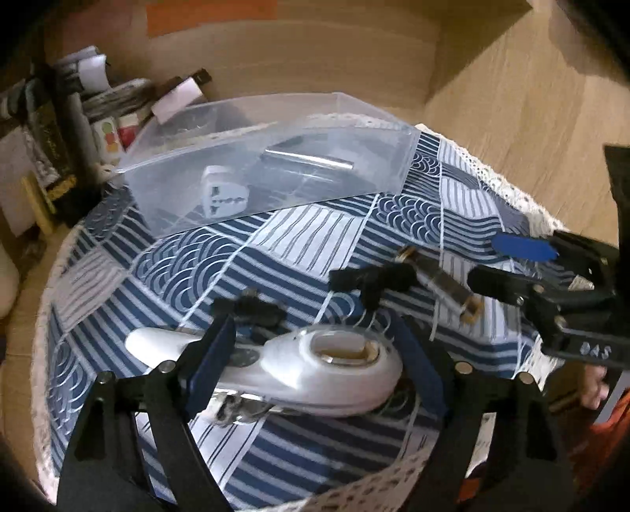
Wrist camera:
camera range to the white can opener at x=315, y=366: 9 cm
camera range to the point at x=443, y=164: 31 cm
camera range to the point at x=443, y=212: 23 cm
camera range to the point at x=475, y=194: 25 cm
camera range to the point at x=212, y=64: 26 cm
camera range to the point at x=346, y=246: 19 cm
